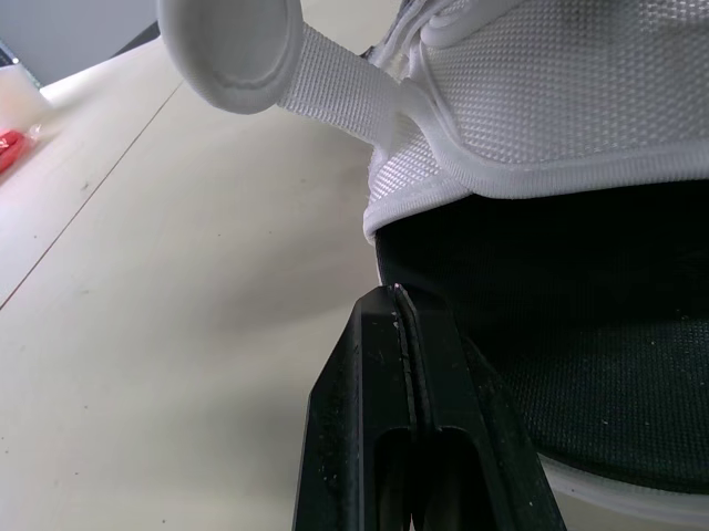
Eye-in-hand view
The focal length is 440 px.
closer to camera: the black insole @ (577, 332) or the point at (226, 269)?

The black insole @ (577, 332)

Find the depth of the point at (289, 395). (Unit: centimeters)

About 11.2 centimeters

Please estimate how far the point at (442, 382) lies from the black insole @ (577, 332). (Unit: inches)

About 1.6 inches

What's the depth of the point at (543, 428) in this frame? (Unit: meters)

About 0.076 meters

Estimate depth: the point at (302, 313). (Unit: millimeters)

About 128 millimeters

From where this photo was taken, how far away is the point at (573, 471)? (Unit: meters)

About 0.073 meters

